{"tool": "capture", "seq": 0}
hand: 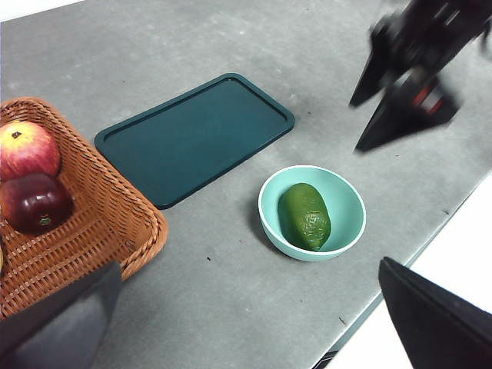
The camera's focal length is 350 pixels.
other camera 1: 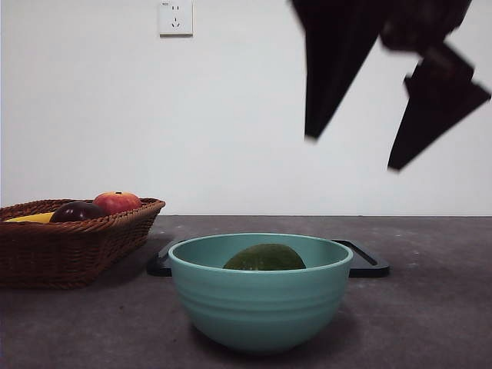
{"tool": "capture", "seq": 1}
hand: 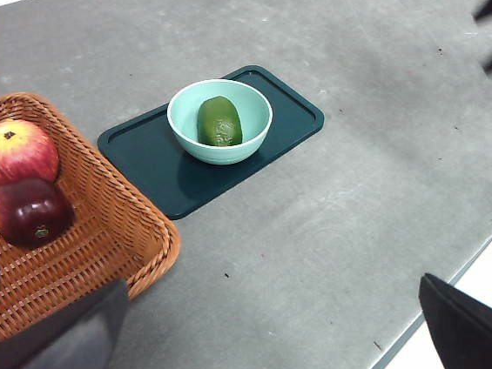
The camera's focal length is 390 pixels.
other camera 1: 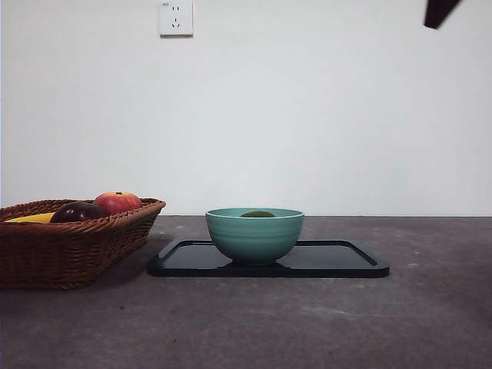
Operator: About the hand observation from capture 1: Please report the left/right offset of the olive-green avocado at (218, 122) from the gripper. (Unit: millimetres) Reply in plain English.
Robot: For the olive-green avocado at (218, 122): 67 millimeters to the left.
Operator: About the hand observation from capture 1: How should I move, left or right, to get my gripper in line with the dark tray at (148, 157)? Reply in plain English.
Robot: Looks like left.
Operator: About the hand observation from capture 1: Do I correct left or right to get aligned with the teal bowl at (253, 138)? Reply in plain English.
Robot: Going by the photo, left.
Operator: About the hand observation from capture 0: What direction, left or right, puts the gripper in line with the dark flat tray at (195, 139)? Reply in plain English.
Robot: Left, as far as I can tell.
